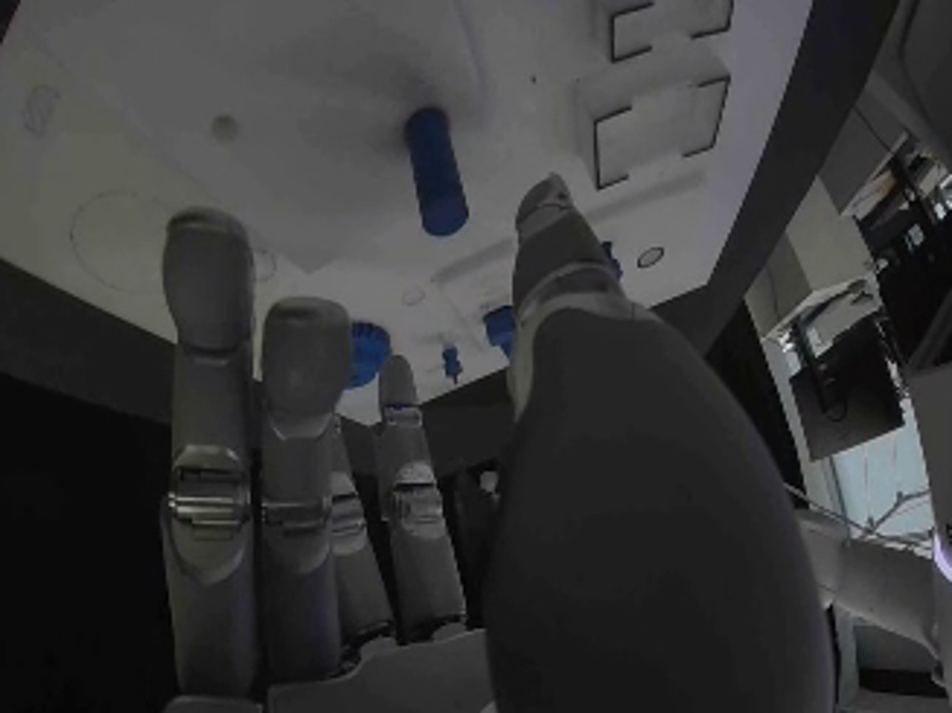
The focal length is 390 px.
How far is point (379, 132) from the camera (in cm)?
12.8
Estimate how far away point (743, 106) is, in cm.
16.0
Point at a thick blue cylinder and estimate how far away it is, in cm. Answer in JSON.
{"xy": [426, 132], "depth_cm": 12.3}
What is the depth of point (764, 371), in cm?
116.8
